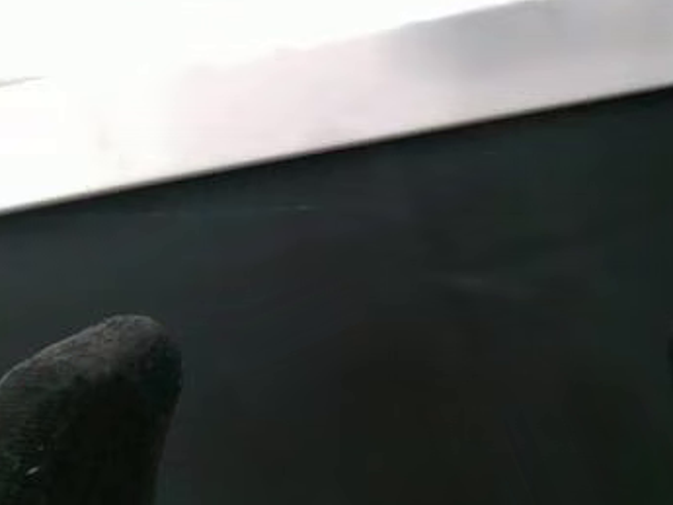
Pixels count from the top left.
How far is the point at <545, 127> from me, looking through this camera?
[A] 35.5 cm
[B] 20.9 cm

B

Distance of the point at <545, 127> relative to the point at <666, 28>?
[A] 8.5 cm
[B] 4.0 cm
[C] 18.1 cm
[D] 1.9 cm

B

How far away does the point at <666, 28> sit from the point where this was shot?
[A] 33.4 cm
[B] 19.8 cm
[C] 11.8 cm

B

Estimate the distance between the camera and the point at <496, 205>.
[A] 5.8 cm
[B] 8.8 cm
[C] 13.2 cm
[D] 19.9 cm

D

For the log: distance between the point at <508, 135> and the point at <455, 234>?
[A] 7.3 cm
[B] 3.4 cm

B

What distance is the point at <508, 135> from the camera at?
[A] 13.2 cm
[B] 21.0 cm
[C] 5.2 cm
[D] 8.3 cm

B

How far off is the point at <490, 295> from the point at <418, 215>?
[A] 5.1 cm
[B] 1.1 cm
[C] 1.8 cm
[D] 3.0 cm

D

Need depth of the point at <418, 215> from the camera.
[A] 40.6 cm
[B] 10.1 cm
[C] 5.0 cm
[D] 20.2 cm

D

